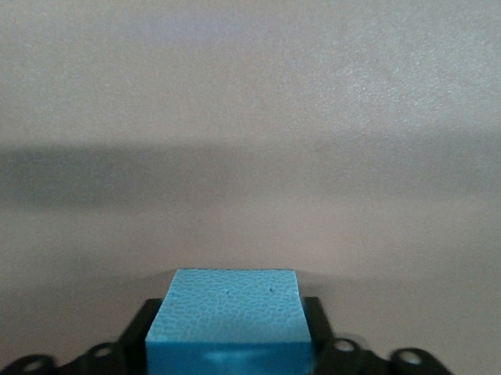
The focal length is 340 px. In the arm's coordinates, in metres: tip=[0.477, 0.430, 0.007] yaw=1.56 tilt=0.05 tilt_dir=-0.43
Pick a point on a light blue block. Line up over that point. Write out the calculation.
Light blue block: at (230, 334)
Spot straight below the gripper: (233, 309)
Error right in the image: about 0.003 m
Error up in the image: about 0.014 m (measured in the arm's xy plane; from this camera angle, the point appears below the landing spot)
Image right, in the arm's axes = (cos(yaw), sin(yaw)) = (cos(1.56), sin(1.56)) = (0.011, 1.000)
Image up, in the arm's axes = (-sin(yaw), cos(yaw)) = (-1.000, 0.011)
Move = error right * image right + error up * image up = 0.003 * (0.011, 1.000) + 0.014 * (-1.000, 0.011) = (-0.014, 0.003) m
Goal = tip + move = (0.477, 0.430) + (-0.014, 0.003) = (0.463, 0.433) m
Length of the move = sqrt((-0.014)^2 + 0.003^2) = 0.014 m
Already lined up (within 0.02 m)? 0.014 < 0.02, so yes
